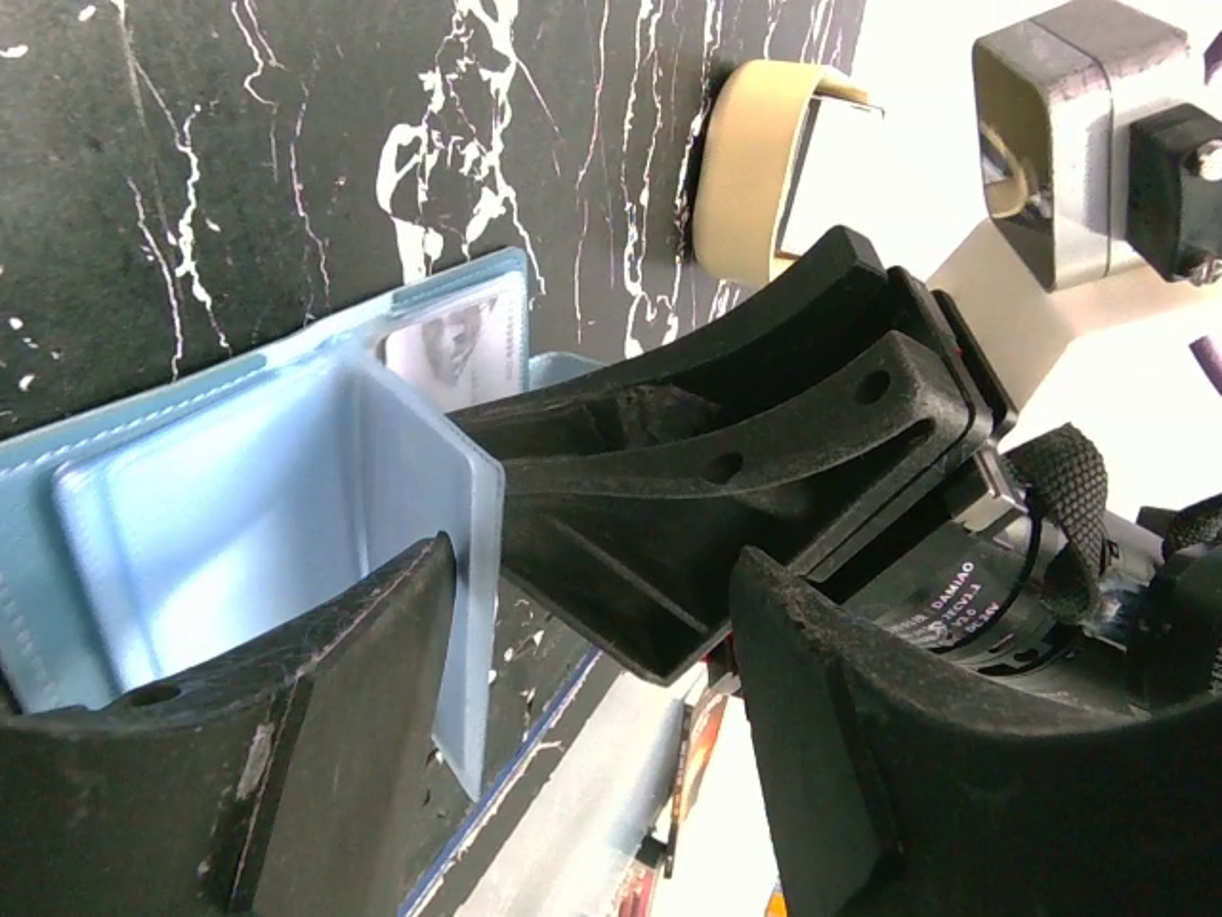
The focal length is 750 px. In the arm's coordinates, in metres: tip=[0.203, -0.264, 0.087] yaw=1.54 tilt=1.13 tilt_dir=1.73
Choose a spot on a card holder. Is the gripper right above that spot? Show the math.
Card holder: at (184, 516)
Spot straight below the gripper: (397, 488)
Offset right in the picture ≈ -0.034 m
Offset up in the picture ≈ 0.011 m (measured parallel to the ground, though from here the point appears below the landing spot)
Picture right, in the arm's axes = (cos(yaw), sin(yaw)) = (cos(1.54), sin(1.54)) = (0.031, 1.000)
Picture up, in the arm's axes = (-sin(yaw), cos(yaw)) = (-1.000, 0.031)
Move = offset right · picture right + offset up · picture up = -0.034 · (0.031, 1.000) + 0.011 · (-1.000, 0.031) = (-0.012, -0.034) m
Goal = tip + move = (0.203, -0.264) + (-0.012, -0.034) = (0.191, -0.298) m
Length of the move = √((-0.012)² + (-0.034)²) = 0.036 m
Lined up (within 0.02 m)? 0.036 ≥ 0.02, so no
